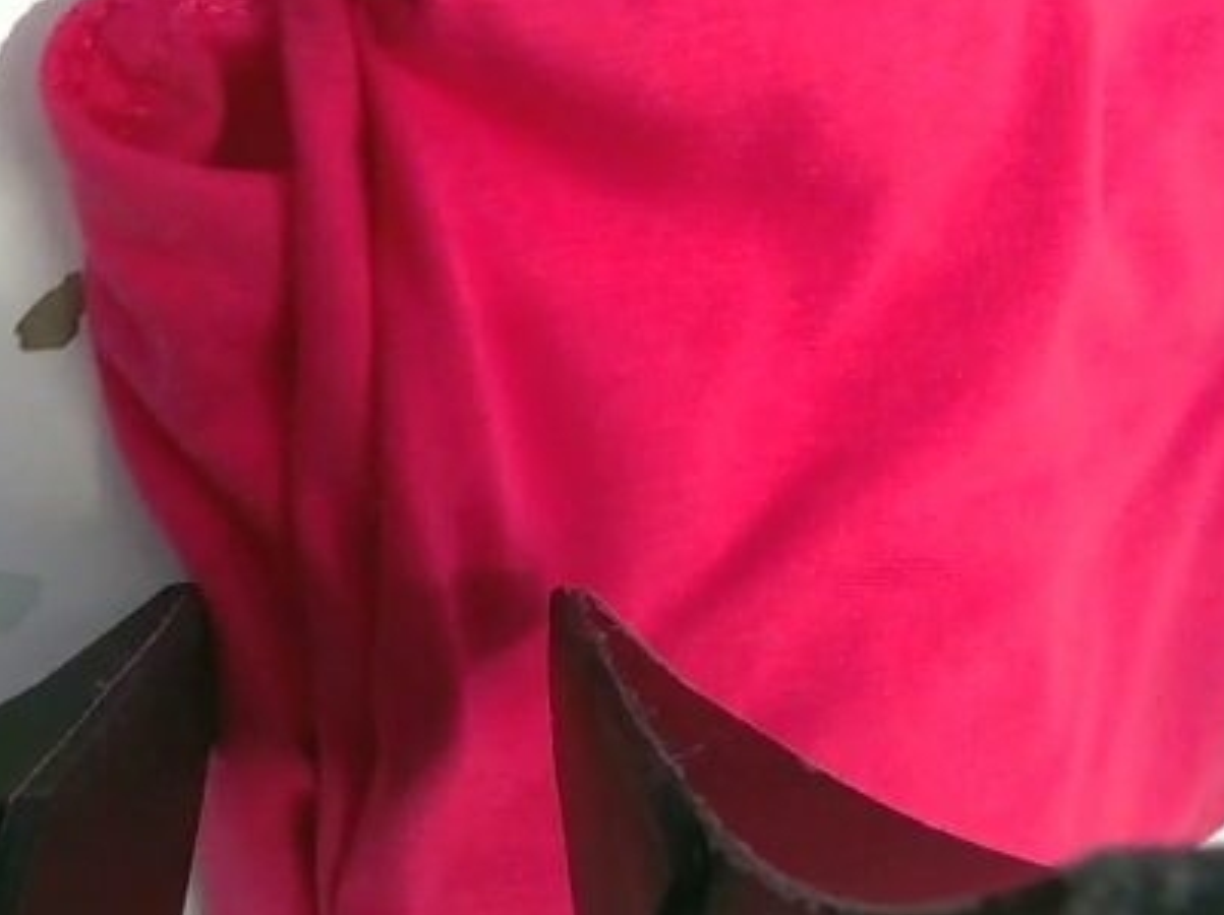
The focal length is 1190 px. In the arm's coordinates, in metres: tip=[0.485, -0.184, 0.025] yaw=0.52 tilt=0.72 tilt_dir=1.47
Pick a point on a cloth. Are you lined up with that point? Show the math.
Cloth: pixel (785, 248)
Where the gripper would land, going straight down: (378, 608)
Offset right in the image ≈ 0.048 m
Offset up in the image ≈ 0.044 m
Image right, in the arm's axes = (cos(yaw), sin(yaw)) = (cos(0.52), sin(0.52)) = (0.868, 0.497)
Image up, in the arm's axes = (-sin(yaw), cos(yaw)) = (-0.497, 0.868)
Move = offset right × image right + offset up × image up = 0.048 × (0.868, 0.497) + 0.044 × (-0.497, 0.868) = (0.020, 0.062) m
New position = tip + move = (0.485, -0.184) + (0.020, 0.062) = (0.505, -0.122) m
Distance to move = √(0.020² + 0.062²) = 0.065 m
Lined up (within 0.02 m)? 0.065 ≥ 0.02, so no
